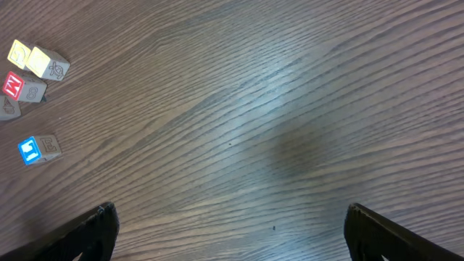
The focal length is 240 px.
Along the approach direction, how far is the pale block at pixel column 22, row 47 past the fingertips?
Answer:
24.6 cm
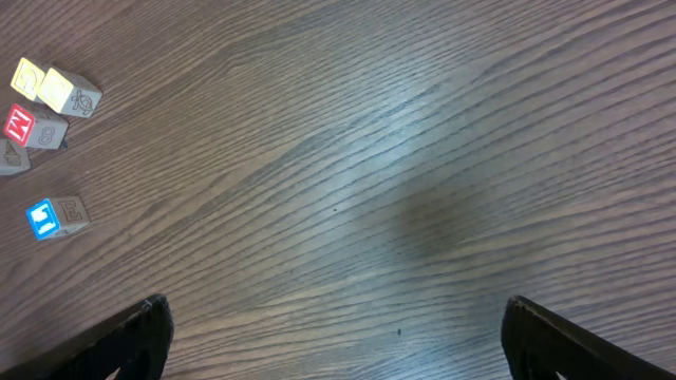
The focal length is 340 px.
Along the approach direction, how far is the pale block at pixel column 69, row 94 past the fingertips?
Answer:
23.2 cm
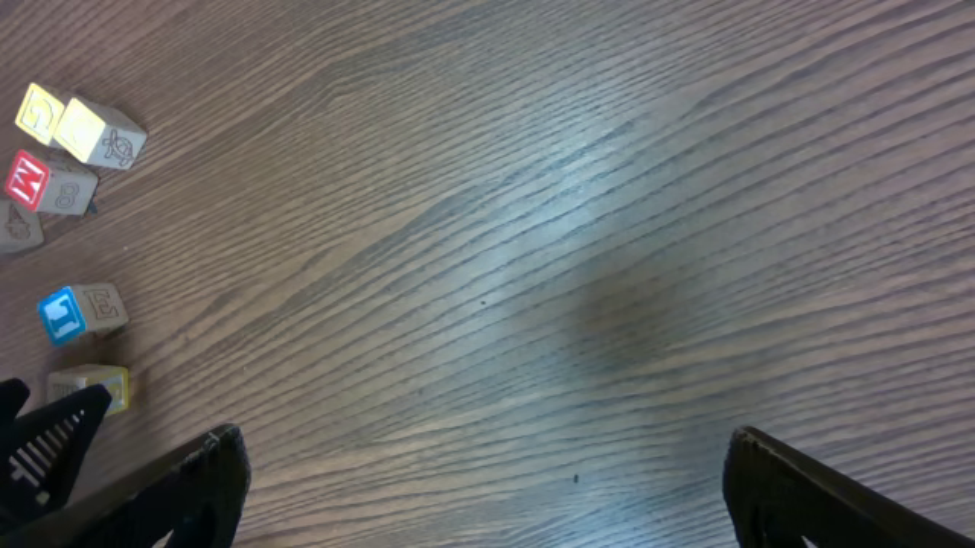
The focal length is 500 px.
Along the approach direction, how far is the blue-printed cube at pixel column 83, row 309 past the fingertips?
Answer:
19.7 cm
